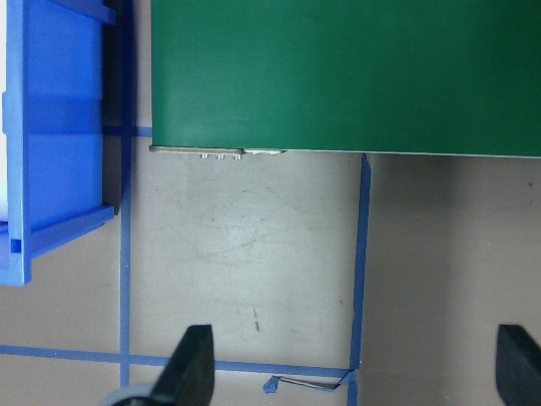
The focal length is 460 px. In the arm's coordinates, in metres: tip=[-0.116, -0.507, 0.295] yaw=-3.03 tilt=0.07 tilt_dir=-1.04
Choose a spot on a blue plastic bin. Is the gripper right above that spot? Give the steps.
Blue plastic bin: at (56, 12)
Spot straight below the gripper: (347, 209)
Gap right in the picture ≈ -0.227 m
Gap up in the picture ≈ 0.172 m
Picture right, in the arm's axes = (cos(yaw), sin(yaw)) = (cos(-3.03), sin(-3.03)) = (-0.994, -0.111)
Picture up, in the arm's axes = (-sin(yaw), cos(yaw)) = (0.111, -0.994)
Move = gap right × picture right + gap up × picture up = -0.227 × (-0.994, -0.111) + 0.172 × (0.111, -0.994) = (0.245, -0.146) m
Goal = tip + move = (-0.116, -0.507) + (0.245, -0.146) = (0.129, -0.653) m
Distance to move = √(0.245² + (-0.146)²) = 0.285 m
Lined up (within 0.02 m)? 0.285 ≥ 0.02, so no
